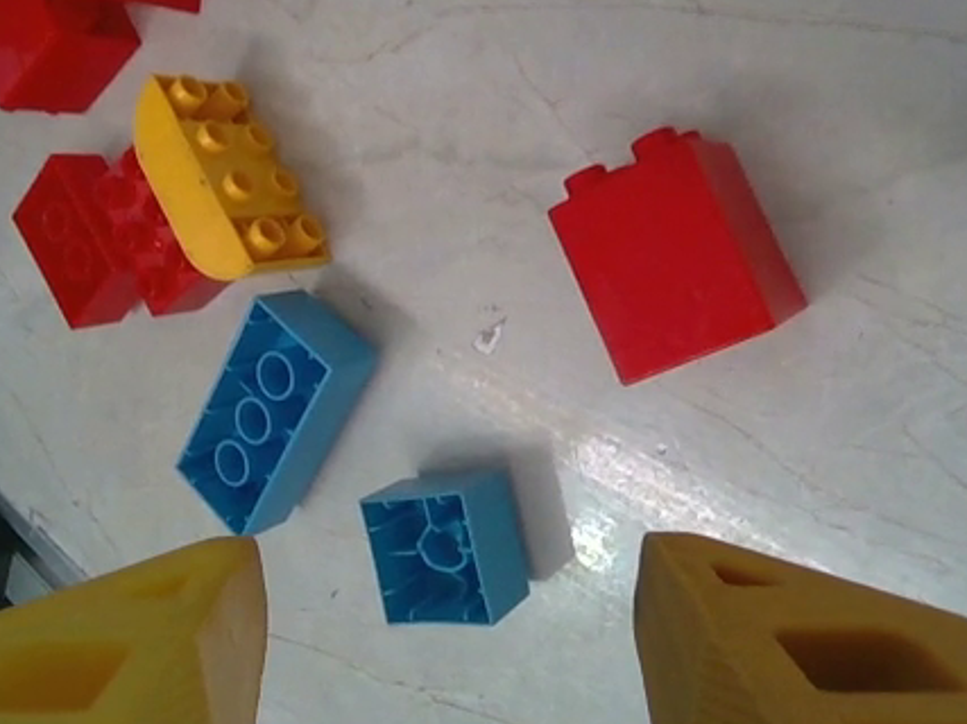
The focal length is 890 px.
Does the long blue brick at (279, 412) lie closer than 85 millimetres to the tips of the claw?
No.
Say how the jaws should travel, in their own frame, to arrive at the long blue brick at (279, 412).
Left 44 millimetres, then down 73 millimetres, then forward 128 millimetres.
